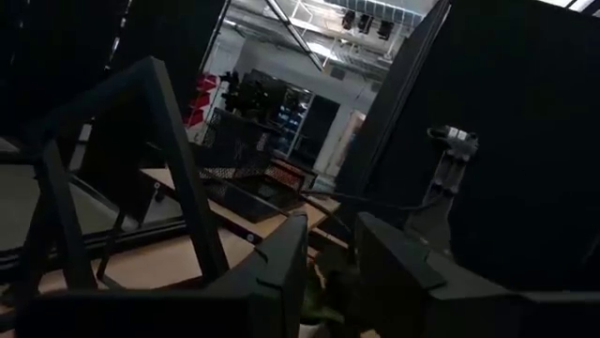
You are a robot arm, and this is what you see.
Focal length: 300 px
Of the surface at x=437, y=59 and the surface at x=72, y=231, the one in front from the camera's view is the surface at x=72, y=231.
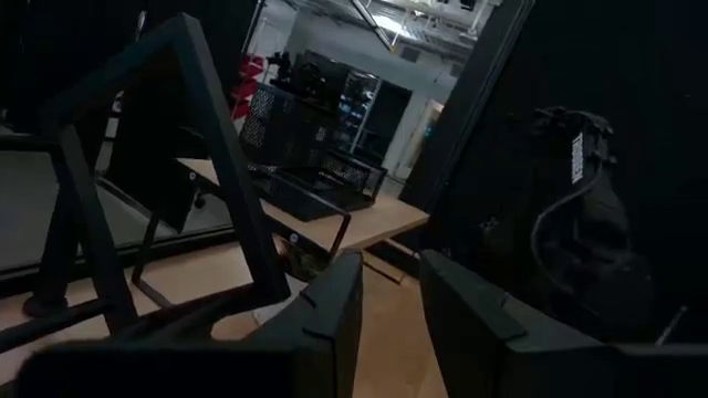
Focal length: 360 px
Of the surface at x=363, y=87 and the surface at x=65, y=114, the one in front from the camera's view is the surface at x=65, y=114.
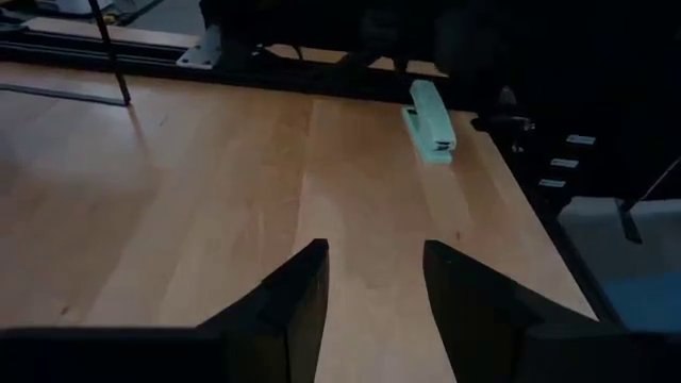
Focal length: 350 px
Of the surface at x=89, y=202 and the surface at x=90, y=26, the one in front from the camera's view is the surface at x=89, y=202.
